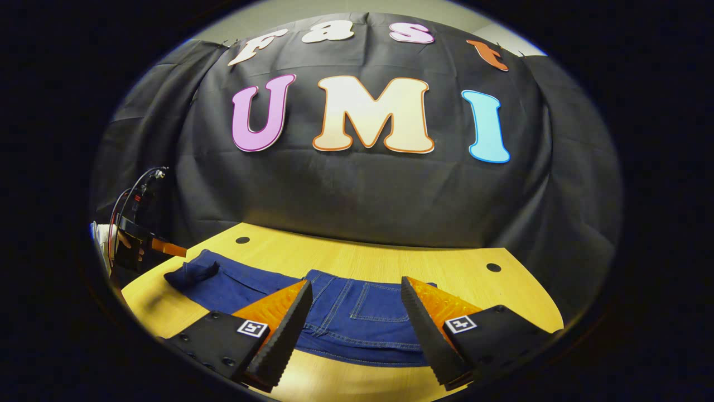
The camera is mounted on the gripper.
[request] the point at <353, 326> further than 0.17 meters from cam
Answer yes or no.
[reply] yes
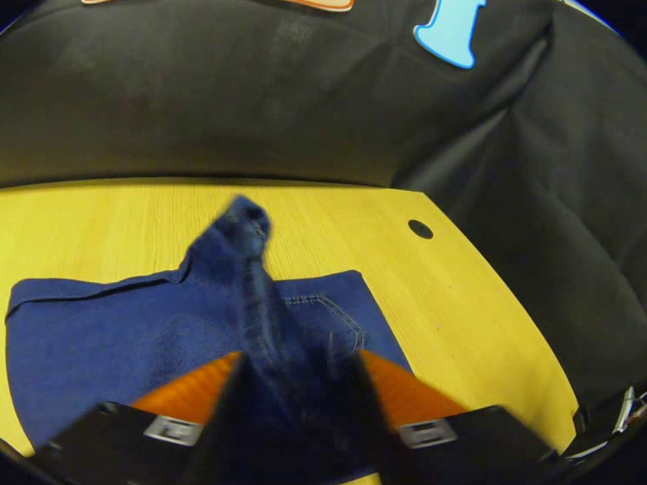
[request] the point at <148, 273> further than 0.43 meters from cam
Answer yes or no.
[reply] no
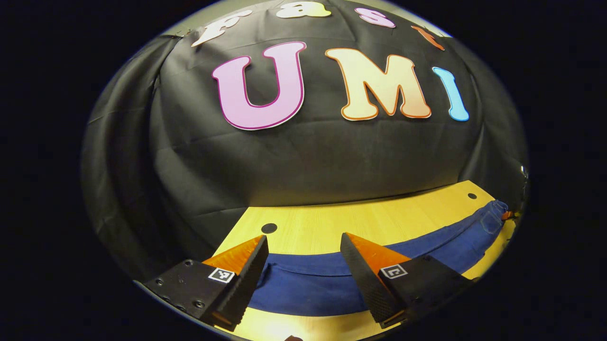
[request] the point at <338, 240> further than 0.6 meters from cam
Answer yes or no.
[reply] no
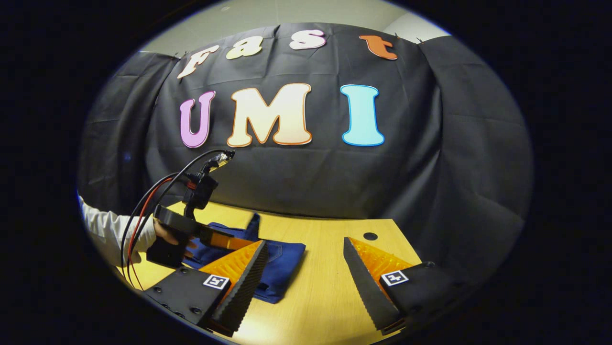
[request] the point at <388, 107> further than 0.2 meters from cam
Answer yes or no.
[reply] yes
